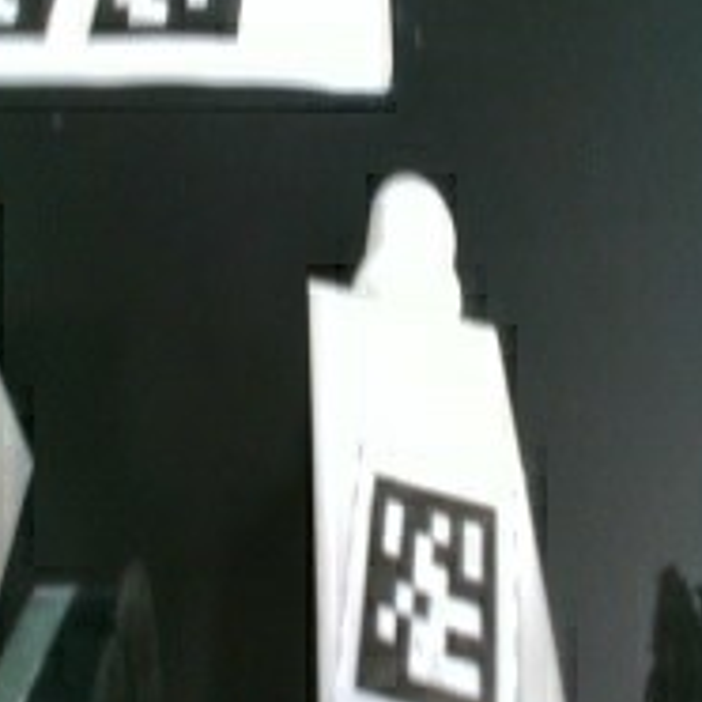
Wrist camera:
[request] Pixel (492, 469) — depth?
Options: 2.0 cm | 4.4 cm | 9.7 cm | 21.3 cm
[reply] 9.7 cm
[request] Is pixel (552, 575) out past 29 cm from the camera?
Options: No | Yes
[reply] No
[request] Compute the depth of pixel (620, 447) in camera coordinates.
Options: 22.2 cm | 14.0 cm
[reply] 14.0 cm
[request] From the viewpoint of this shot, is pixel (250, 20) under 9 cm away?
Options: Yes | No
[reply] No
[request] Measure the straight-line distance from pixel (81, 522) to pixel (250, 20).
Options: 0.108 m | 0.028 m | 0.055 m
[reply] 0.108 m
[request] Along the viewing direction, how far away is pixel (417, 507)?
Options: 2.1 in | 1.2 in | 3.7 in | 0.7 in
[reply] 3.7 in
